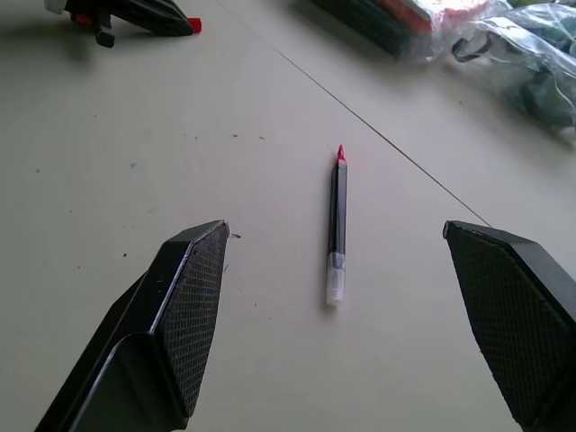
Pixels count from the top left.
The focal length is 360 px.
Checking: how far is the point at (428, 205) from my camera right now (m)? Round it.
0.29m

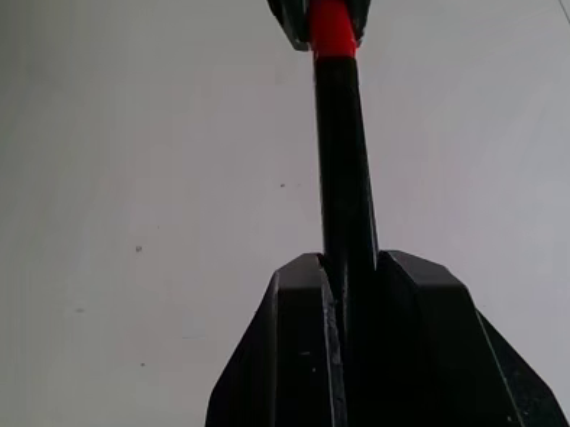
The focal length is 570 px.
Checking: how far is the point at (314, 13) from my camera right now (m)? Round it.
0.13m

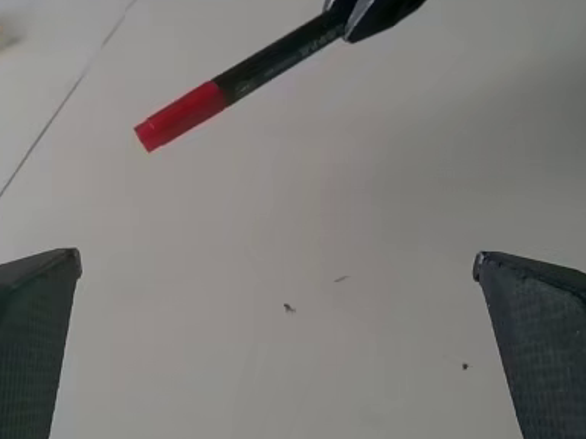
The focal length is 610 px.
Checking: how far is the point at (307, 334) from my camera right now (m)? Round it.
0.20m

